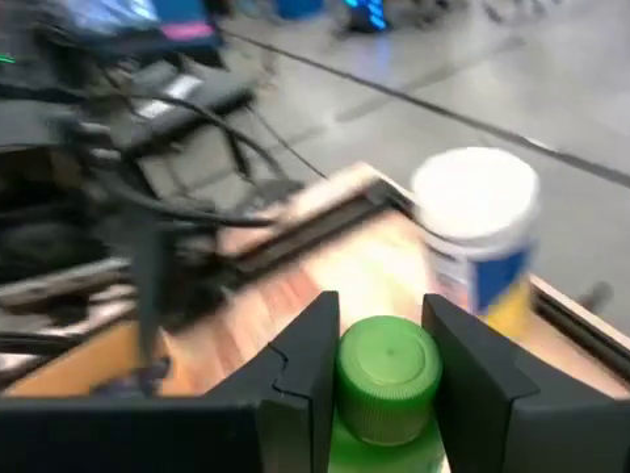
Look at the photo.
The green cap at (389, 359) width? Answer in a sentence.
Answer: The breadth of the green cap at (389, 359) is about 19 mm.
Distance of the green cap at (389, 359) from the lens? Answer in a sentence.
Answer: In this image, the depth of the green cap at (389, 359) is roughly 85 mm.
